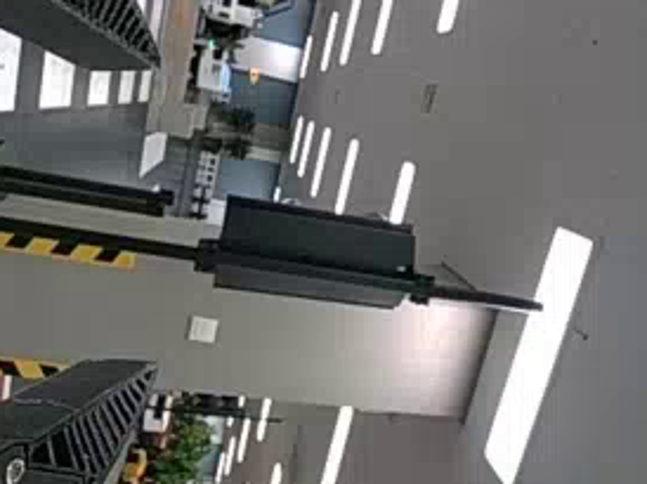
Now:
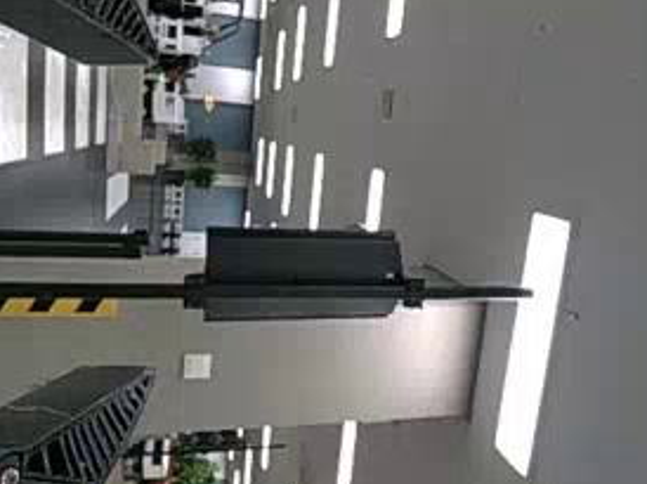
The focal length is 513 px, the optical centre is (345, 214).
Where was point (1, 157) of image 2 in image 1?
[45, 101]
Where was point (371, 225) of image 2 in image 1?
[395, 217]
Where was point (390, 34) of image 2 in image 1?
[442, 29]
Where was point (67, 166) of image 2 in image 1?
[108, 119]
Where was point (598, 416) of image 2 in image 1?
[591, 440]
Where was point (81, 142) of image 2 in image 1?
[124, 98]
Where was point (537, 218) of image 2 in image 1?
[560, 233]
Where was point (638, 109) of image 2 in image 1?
out of view
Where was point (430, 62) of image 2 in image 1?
[477, 61]
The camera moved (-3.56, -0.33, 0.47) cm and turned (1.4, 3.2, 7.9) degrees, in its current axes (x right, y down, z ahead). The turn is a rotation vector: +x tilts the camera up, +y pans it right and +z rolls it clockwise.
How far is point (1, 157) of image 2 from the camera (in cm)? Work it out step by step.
Match in image 1: (45, 101)
Lens distortion: small
Corrected for the turn = (45, 101) rotated by (-1.4, -3.2, -7.9) degrees = (-6, 156)
Disparity in x = -6 - 1 = -7 px, too small to triangulate
Depth ≈ 288.2 cm
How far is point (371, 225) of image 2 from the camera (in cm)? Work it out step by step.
Match in image 1: (395, 217)
Lens distortion: small
Corrected for the turn = (395, 217) rotated by (-1.4, -3.2, -7.9) degrees = (367, 225)
Disparity in x = 367 - 371 = -4 px, too small to triangulate
Depth ≈ 462.2 cm
